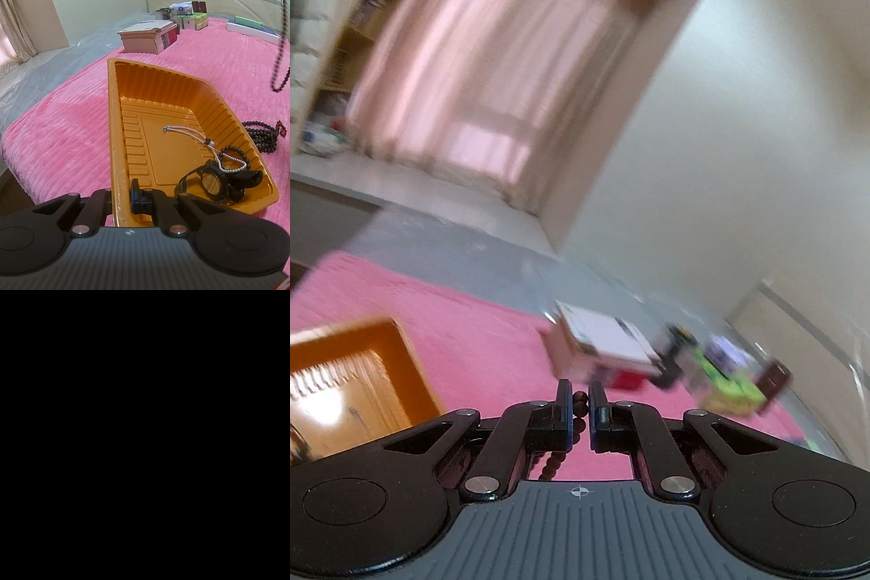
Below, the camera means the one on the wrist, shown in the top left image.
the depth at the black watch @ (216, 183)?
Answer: 19.1 centimeters.
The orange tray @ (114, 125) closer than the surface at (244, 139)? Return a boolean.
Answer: True
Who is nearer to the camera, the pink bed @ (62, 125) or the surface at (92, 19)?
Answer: The pink bed @ (62, 125).
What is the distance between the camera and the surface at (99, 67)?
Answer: 54.7 centimeters.
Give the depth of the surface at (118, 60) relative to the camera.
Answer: 22.8 centimeters.
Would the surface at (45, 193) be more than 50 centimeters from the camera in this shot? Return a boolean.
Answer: False
